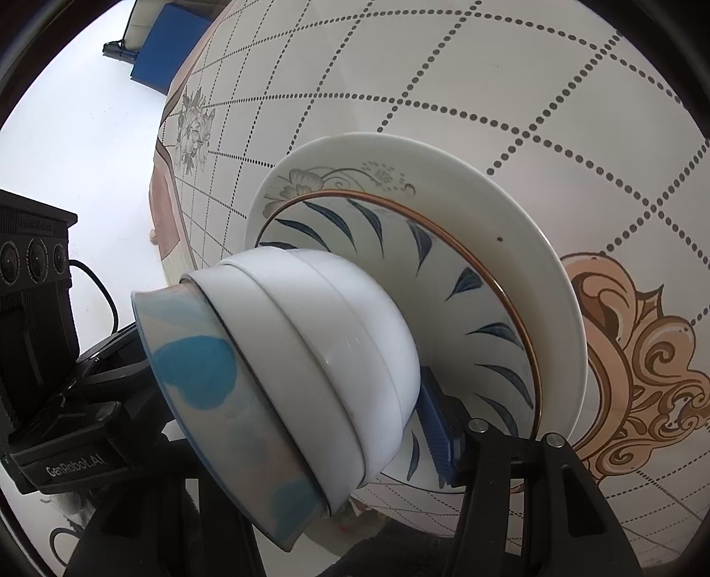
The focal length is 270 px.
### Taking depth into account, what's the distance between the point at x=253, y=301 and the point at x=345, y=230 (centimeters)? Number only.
6.1

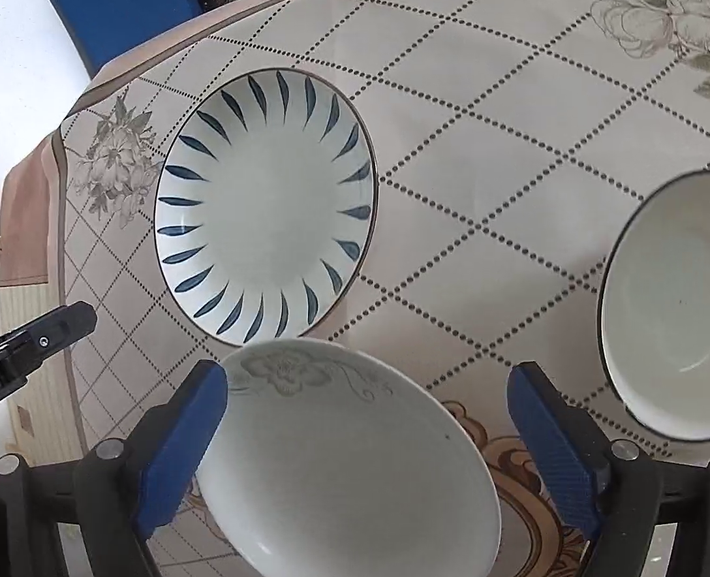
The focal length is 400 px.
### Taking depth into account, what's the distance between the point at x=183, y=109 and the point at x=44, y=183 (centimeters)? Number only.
32.6

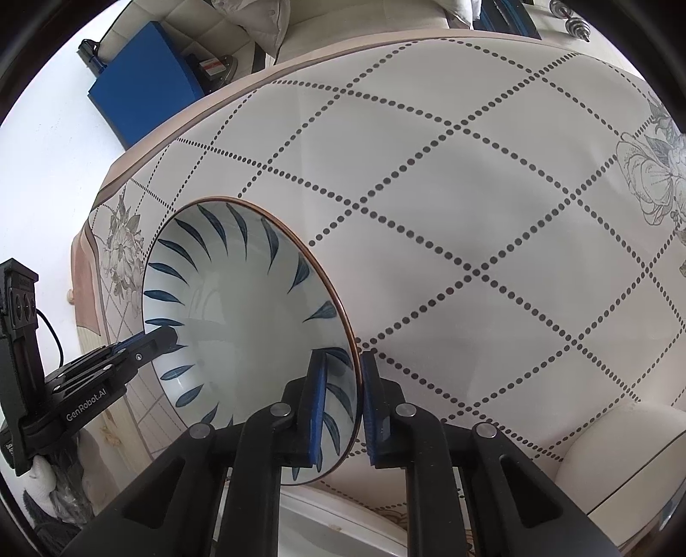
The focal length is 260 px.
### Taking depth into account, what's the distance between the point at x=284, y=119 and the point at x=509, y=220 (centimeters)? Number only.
12.7

